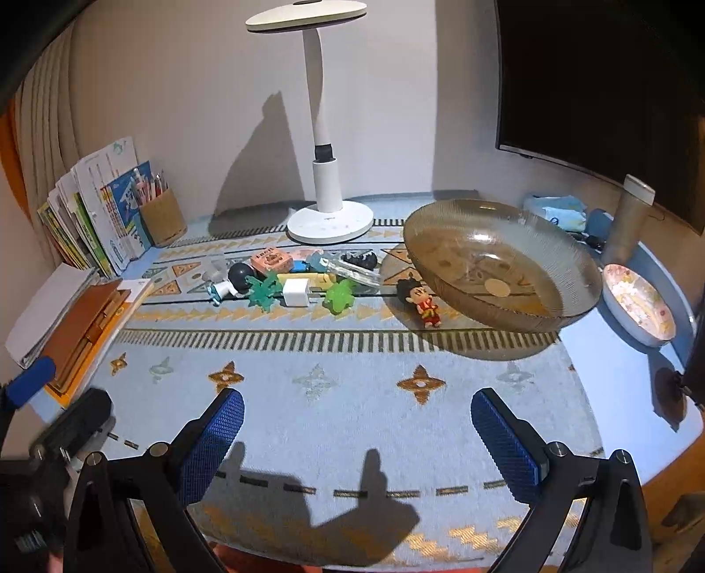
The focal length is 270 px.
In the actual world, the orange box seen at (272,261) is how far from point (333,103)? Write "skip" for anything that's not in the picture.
Approximately 33.4 cm
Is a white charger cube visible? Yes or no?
Yes
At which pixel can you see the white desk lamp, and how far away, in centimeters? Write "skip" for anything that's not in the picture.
(328,220), 46.3 cm
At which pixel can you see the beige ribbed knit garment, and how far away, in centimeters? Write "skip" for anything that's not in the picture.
skip
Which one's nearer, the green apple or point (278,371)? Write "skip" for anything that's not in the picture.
skip
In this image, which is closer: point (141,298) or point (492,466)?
Point (492,466)
